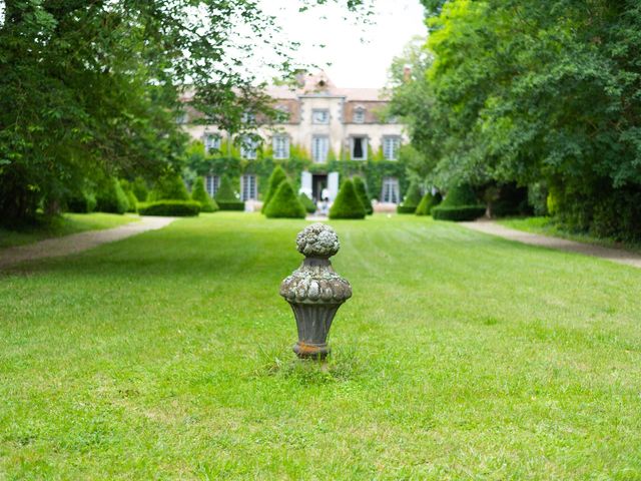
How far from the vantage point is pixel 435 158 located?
3431cm

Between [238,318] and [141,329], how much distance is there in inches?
43.9

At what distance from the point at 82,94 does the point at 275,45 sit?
3486 millimetres

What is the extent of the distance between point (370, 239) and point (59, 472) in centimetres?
1730

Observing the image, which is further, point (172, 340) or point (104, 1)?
point (104, 1)

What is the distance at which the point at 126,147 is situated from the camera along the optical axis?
50.2 ft

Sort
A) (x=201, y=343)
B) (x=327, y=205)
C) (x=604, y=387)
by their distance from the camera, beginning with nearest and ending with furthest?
(x=604, y=387)
(x=201, y=343)
(x=327, y=205)

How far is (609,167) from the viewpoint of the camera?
16.0 metres

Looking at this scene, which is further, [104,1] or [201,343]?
[104,1]

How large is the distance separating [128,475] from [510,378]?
3000 mm

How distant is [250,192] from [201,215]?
1565 centimetres

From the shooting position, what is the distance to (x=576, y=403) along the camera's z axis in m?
4.78

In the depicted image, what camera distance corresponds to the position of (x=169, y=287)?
33.3ft

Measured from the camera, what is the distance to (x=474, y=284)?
432 inches

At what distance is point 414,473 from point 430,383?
1.63 meters

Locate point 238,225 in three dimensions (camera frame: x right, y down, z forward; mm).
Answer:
(-3072, -547, 26750)

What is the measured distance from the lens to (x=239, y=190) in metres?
50.4

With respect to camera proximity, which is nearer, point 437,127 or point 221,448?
point 221,448

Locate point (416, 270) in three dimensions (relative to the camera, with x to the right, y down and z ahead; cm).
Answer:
(173, 53, 1283)

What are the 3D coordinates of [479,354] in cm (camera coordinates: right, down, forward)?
(138, 99, 618)

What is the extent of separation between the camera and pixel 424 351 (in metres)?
6.27

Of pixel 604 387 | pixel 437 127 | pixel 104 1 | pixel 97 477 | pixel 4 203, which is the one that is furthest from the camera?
pixel 437 127

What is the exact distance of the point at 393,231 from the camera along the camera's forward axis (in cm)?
2450
